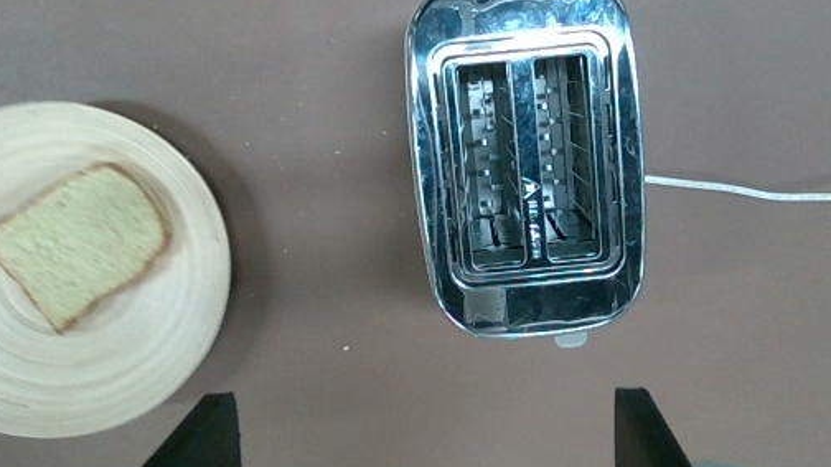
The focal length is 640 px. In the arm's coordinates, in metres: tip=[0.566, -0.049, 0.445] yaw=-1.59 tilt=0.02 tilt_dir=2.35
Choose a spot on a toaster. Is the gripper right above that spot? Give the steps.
Toaster: pixel (528, 169)
Where the gripper would land: (453, 207)
Gap right in the picture ≈ 0.050 m
Gap up in the picture ≈ 0.025 m
Picture right, in the arm's axes = (cos(yaw), sin(yaw)) = (cos(-1.59), sin(-1.59)) = (-0.019, -1.000)
Picture up, in the arm's axes = (-sin(yaw), cos(yaw)) = (1.000, -0.019)
Move = gap right * picture right + gap up * picture up = 0.050 * (-0.019, -1.000) + 0.025 * (1.000, -0.019) = (0.024, -0.050) m
New position = tip + move = (0.566, -0.049) + (0.024, -0.050) = (0.590, -0.099) m
Distance to move = sqrt(0.024^2 + (-0.050)^2) = 0.055 m
Lined up (within 0.02 m)? 0.055 >= 0.02, so no
